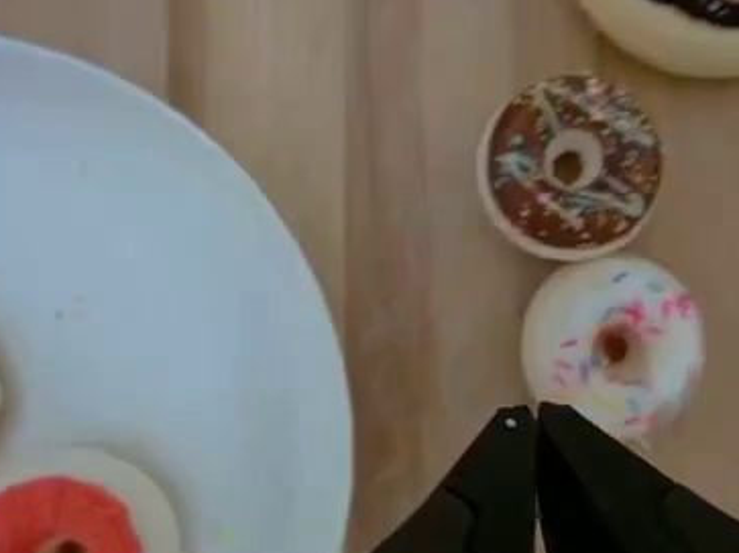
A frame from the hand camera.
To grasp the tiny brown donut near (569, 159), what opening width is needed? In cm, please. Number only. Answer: 4.7
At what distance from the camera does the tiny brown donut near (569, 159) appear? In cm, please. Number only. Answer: 16.7
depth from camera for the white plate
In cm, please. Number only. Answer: 15.3
